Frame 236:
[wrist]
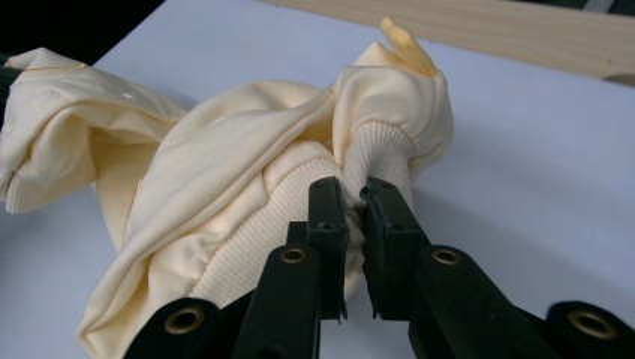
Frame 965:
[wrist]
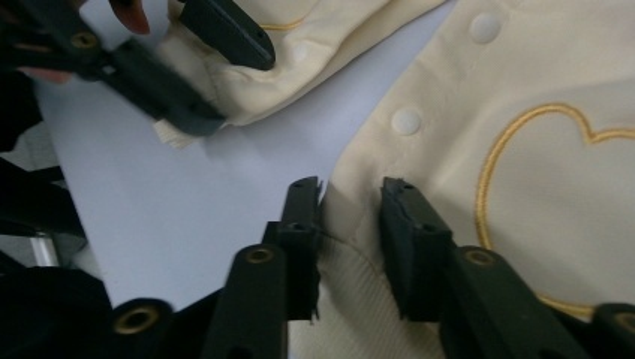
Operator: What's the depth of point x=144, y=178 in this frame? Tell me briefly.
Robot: 18.2 centimeters.
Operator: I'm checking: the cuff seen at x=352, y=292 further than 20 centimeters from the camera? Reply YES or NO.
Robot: NO
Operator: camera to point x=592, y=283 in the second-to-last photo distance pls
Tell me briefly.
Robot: That's 16.9 centimeters.
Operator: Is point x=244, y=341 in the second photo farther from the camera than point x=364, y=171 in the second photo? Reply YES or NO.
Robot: NO
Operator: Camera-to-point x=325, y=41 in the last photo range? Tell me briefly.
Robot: Looks like 11.9 centimeters.
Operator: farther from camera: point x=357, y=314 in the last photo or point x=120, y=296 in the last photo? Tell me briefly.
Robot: That's point x=120, y=296 in the last photo.
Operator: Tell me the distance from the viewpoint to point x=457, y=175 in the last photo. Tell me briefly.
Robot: About 9.6 centimeters.
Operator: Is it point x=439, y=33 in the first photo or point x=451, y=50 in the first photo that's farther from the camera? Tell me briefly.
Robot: I think point x=439, y=33 in the first photo.
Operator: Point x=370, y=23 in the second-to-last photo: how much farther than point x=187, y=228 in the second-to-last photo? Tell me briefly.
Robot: My estimate is 25.0 centimeters.
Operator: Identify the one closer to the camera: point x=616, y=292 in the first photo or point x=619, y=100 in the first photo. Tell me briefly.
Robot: Point x=616, y=292 in the first photo is nearer.
